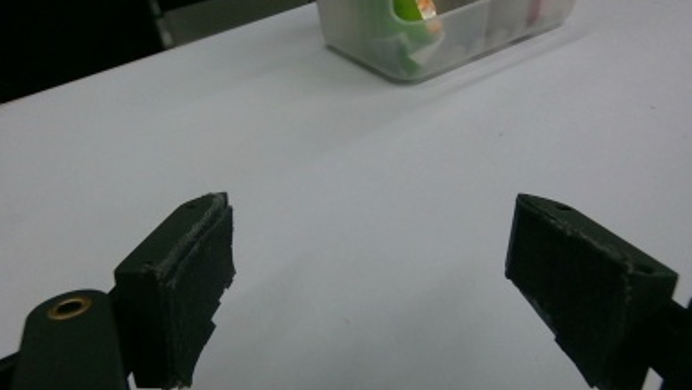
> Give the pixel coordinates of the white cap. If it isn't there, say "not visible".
not visible
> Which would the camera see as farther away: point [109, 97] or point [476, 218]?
point [109, 97]
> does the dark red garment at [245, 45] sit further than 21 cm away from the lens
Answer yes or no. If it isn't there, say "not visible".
not visible
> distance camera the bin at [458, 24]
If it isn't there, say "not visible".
29.2 cm
